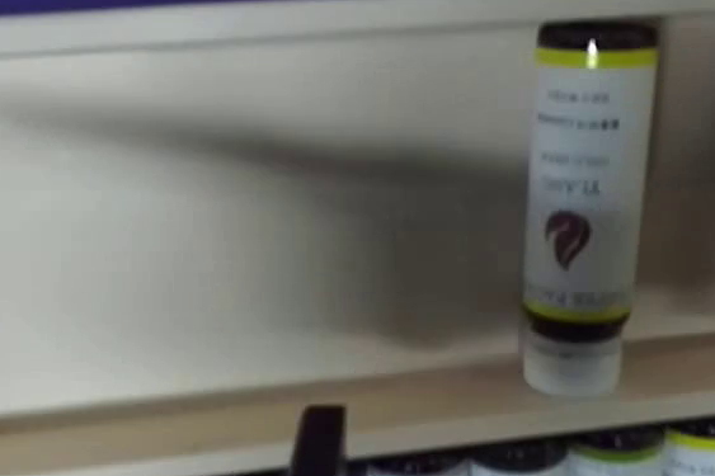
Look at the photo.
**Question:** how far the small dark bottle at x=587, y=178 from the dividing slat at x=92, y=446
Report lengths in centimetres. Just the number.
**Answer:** 12.1

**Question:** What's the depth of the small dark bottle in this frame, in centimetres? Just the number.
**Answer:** 18.9

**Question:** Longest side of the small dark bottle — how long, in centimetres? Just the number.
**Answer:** 8.0

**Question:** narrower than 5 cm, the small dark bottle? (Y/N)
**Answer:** Y

